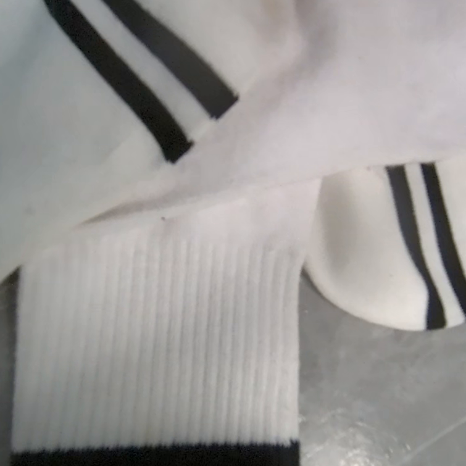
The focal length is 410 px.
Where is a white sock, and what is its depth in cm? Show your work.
Pixel: (155, 395)
Edges: (13, 409), (298, 417)
Apparent size = sqrt((298 - 13)^2 + (417 - 409)^2) = 285 px
Physical size: about 7.0 cm
Depth = focal length * physical size / apparent size = 410 * 7.0 / 285 = 10.1 cm
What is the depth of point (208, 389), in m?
0.10
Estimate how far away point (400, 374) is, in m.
0.12
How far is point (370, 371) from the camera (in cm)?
11.7
